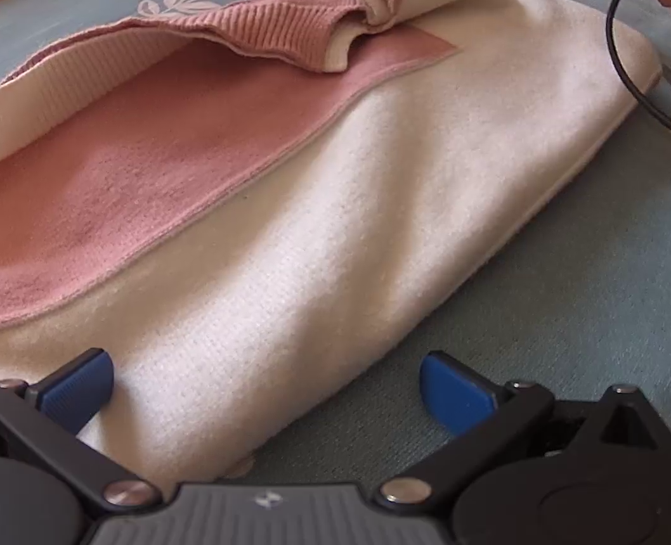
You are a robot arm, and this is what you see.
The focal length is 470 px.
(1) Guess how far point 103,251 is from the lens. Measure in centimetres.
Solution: About 16.7 cm.
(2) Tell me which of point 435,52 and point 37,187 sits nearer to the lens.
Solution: Pretty sure it's point 37,187.
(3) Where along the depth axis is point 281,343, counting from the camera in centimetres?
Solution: Looks like 14.3 cm.
